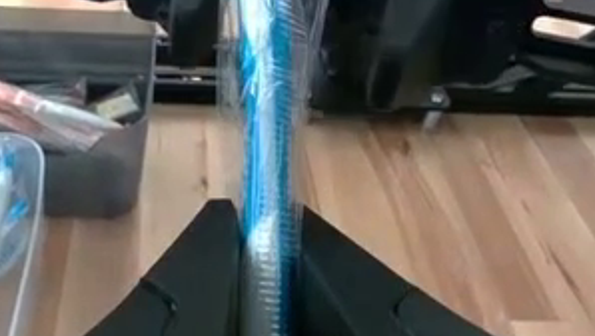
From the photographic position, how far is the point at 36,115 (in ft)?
1.262

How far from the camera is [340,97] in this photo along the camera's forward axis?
1.778 feet

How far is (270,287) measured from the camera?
0.285 feet

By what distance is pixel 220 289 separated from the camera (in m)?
0.075

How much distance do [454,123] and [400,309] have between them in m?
0.500

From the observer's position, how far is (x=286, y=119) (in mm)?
95

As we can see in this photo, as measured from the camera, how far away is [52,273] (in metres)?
0.380

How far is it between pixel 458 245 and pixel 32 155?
0.280m

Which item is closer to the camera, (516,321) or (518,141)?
(516,321)

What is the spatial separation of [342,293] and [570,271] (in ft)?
1.366

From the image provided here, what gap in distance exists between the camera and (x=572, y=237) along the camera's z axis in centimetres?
47.8

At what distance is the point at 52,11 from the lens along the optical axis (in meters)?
0.472

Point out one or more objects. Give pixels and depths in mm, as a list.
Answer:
- blue toothbrush [270, 5]: 99 mm

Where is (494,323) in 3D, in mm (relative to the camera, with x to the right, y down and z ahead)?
(114, 91, 411)

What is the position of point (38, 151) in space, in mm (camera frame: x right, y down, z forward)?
(-141, -9, 337)

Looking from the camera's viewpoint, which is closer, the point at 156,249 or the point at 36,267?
the point at 36,267

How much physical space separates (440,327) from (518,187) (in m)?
0.461

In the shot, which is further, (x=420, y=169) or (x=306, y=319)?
(x=420, y=169)
